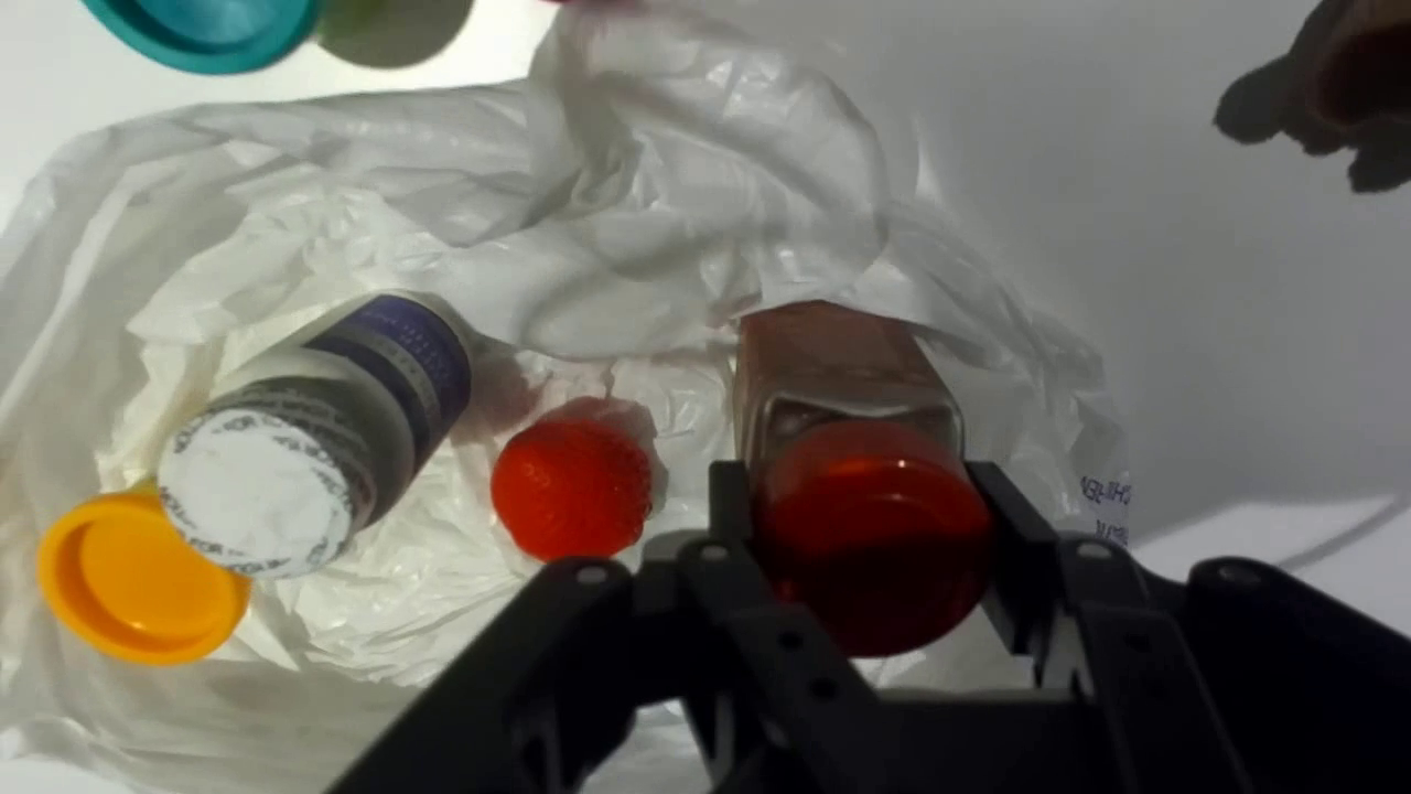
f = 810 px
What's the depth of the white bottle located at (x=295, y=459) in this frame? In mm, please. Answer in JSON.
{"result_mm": 162}
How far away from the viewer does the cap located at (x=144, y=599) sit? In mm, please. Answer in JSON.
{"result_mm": 218}
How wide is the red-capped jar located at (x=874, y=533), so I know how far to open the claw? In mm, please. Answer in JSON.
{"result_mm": 39}
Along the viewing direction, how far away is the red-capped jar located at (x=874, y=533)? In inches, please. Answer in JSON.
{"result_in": 5.5}
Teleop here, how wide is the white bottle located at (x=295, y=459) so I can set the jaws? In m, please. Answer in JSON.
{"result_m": 0.042}
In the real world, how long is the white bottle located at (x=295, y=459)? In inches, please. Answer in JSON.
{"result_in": 3.5}
